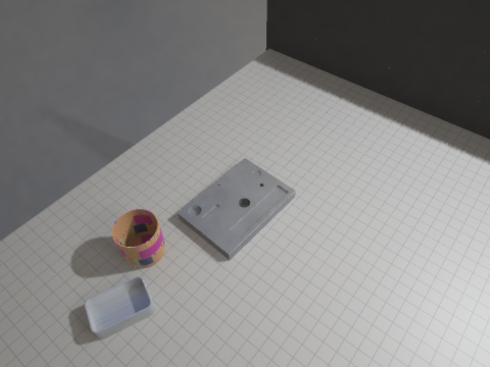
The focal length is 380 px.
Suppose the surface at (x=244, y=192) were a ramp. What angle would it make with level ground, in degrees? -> Around 0°.
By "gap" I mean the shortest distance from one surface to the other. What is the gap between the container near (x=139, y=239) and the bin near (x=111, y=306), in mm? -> Around 27 mm.
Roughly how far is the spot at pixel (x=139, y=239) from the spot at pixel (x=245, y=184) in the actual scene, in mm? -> Around 232 mm.
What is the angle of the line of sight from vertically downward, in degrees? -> Around 40°.
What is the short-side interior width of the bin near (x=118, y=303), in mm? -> Around 58 mm.
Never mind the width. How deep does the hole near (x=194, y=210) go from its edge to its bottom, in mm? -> Around 11 mm.
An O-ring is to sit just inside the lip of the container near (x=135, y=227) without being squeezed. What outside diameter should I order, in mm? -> Around 75 mm.
